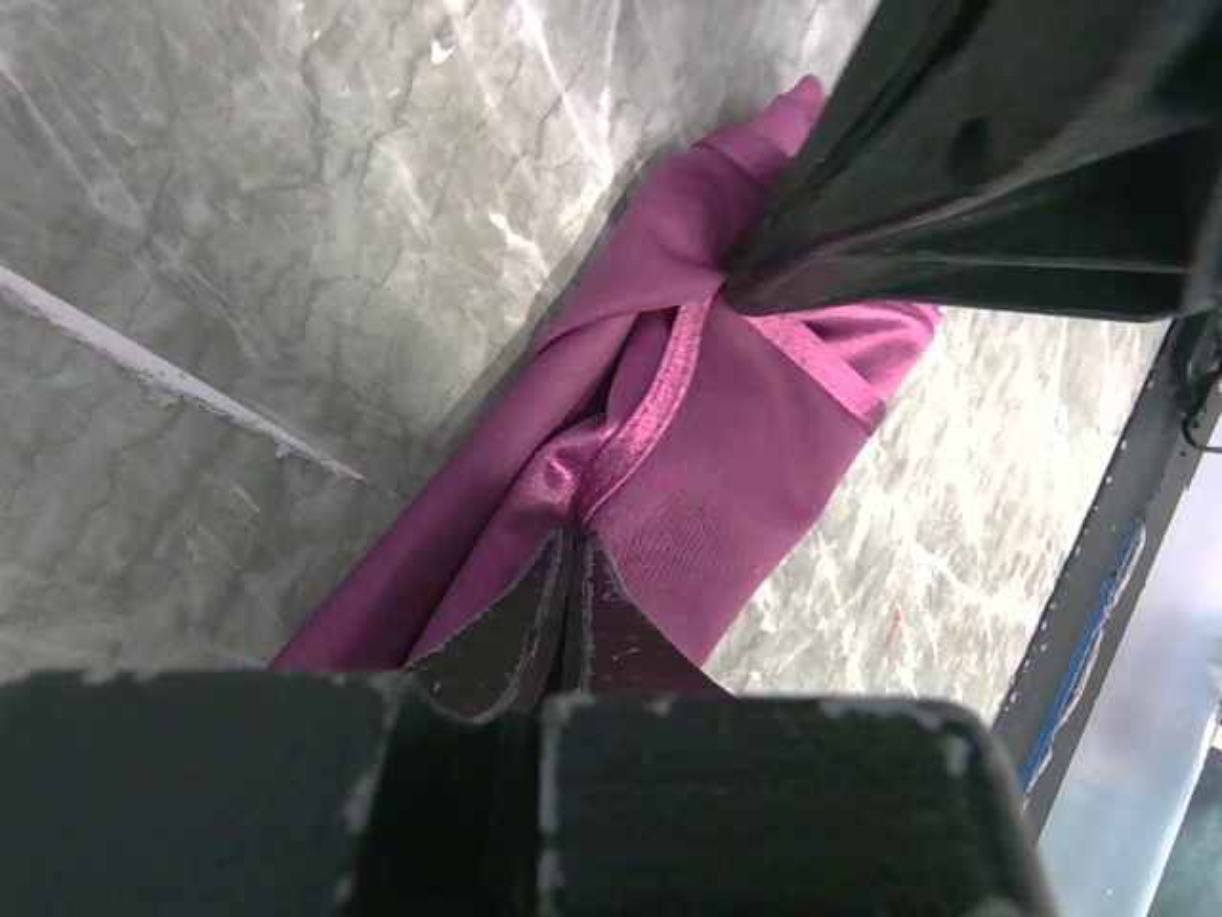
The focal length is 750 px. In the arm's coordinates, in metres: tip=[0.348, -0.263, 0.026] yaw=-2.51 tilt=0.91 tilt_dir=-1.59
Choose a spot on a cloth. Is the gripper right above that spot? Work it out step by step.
Cloth: at (690, 430)
Where the gripper would land: (541, 535)
Offset right in the picture ≈ 0.031 m
Offset up in the picture ≈ 0.022 m
Picture right, in the arm's axes = (cos(yaw), sin(yaw)) = (cos(-2.51), sin(-2.51)) = (-0.807, -0.590)
Picture up, in the arm's axes = (-sin(yaw), cos(yaw)) = (0.590, -0.807)
Move = offset right * picture right + offset up * picture up = 0.031 * (-0.807, -0.590) + 0.022 * (0.590, -0.807) = (-0.012, -0.036) m
New position = tip + move = (0.348, -0.263) + (-0.012, -0.036) = (0.336, -0.299) m
Length of the move = sqrt((-0.012)^2 + (-0.036)^2) = 0.038 m
Lined up (within 0.02 m)? 0.038 >= 0.02, so no
